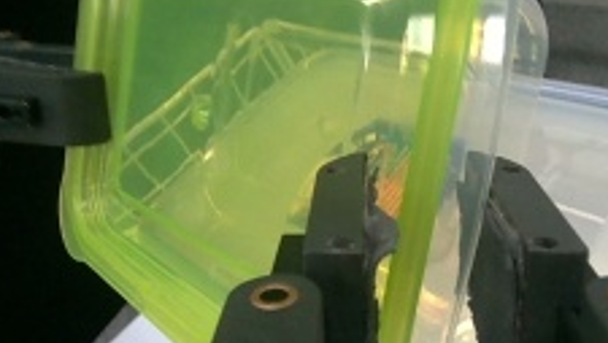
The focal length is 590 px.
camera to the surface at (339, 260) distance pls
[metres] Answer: 0.072
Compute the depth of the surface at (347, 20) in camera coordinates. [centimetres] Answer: 14.7
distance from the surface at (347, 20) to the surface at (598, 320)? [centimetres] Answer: 10.5
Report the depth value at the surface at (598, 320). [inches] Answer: 2.3
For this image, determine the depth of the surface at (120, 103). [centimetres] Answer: 21.9
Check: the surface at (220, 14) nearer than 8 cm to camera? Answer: Nope.
